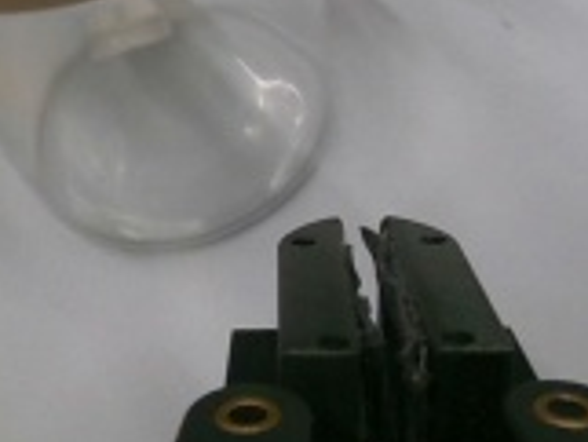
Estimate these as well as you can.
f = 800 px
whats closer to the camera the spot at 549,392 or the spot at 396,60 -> the spot at 549,392
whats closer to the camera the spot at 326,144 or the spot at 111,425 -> the spot at 111,425
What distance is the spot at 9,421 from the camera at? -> approximately 16.3 cm
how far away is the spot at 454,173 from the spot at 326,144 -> approximately 3.1 cm
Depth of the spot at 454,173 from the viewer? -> approximately 18.1 cm
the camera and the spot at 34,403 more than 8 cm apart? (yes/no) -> yes
